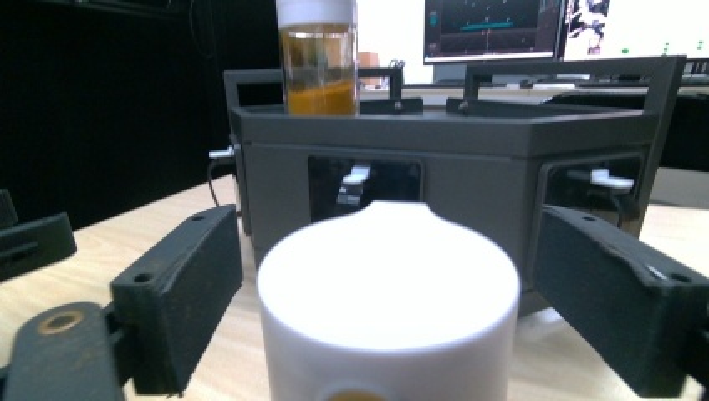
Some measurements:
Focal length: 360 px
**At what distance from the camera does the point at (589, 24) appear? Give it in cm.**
152.2 cm.

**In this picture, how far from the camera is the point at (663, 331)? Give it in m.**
0.064 m.

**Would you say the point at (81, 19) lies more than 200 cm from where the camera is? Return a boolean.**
False

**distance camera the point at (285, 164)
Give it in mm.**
262 mm.

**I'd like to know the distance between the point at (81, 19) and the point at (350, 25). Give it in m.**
1.226 m.

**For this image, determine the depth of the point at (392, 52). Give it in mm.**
3614 mm.

